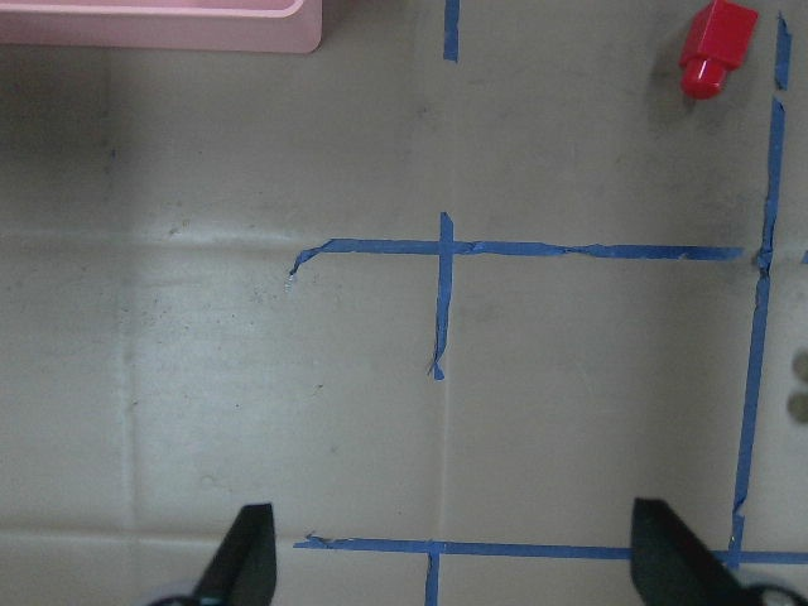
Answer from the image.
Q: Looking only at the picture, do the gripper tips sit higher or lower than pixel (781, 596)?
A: higher
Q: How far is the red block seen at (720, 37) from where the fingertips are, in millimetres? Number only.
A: 381
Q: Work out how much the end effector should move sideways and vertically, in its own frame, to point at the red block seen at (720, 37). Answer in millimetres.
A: right: 195, then up: 208
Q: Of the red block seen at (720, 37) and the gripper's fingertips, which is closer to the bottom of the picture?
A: the gripper's fingertips
